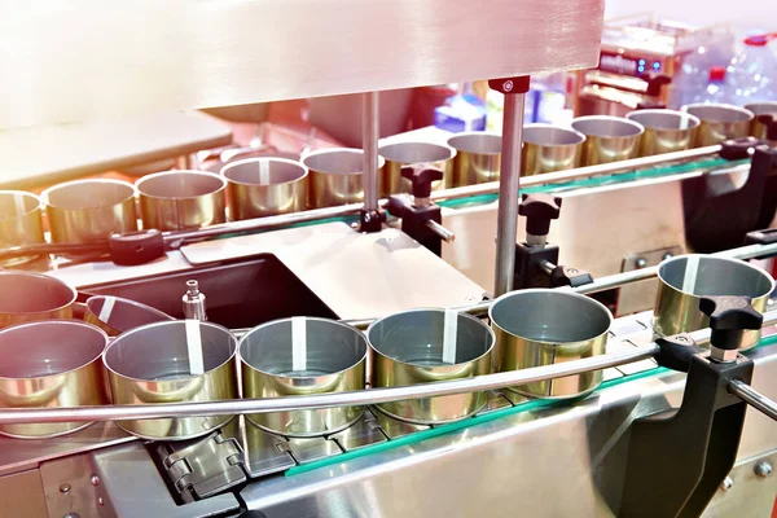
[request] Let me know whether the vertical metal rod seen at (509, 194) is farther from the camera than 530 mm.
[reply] Yes
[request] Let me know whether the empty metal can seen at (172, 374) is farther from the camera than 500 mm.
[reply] Yes
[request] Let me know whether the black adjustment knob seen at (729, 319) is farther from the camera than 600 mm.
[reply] Yes
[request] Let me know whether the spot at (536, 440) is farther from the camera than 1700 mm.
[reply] No
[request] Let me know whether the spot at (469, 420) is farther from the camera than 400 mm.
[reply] Yes
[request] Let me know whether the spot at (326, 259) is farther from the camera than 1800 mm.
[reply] No
